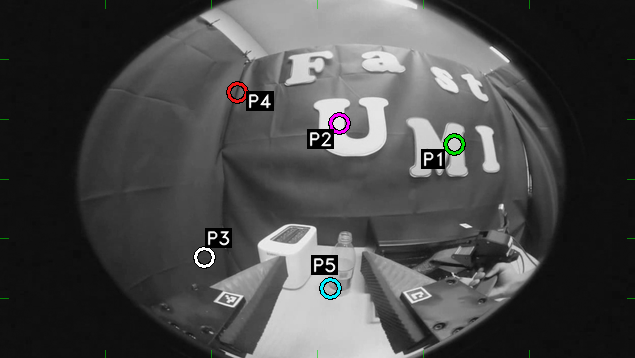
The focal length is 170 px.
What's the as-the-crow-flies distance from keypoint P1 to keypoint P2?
about 63.3 centimetres
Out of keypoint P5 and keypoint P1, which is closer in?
keypoint P5
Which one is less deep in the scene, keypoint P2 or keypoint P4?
keypoint P2
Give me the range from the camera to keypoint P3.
about 52.7 centimetres
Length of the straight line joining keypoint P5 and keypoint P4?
about 122.8 centimetres
